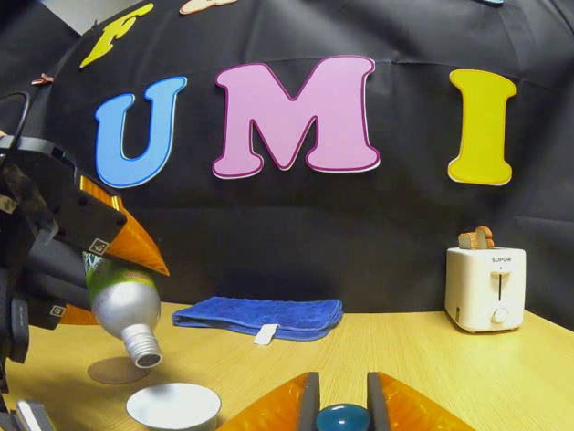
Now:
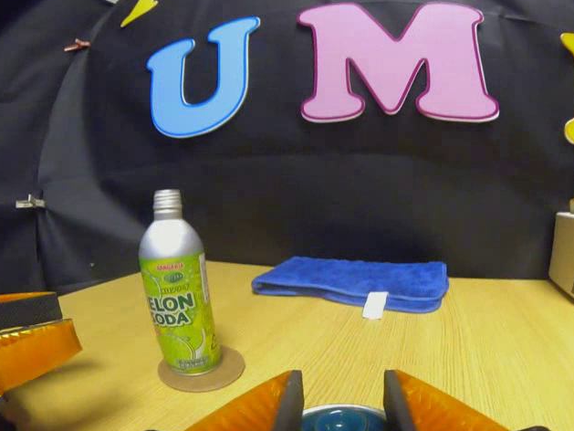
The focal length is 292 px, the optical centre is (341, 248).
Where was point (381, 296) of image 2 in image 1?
[272, 327]
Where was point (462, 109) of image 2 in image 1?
[345, 161]
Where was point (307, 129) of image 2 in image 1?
[217, 184]
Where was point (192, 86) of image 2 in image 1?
[129, 140]
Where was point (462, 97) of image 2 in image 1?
[346, 150]
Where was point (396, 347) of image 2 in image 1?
[276, 368]
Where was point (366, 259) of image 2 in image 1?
[273, 299]
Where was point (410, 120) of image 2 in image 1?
[301, 173]
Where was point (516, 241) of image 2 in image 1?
[410, 277]
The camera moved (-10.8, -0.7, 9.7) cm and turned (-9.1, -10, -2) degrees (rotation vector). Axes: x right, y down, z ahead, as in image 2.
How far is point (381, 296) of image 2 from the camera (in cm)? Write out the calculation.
Match in image 1: (272, 327)
Lens distortion: too large to triangulate
Depth: about 47.5 cm
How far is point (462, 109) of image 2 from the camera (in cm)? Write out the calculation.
Match in image 1: (345, 161)
Lens distortion: too large to triangulate
Depth: about 47.8 cm
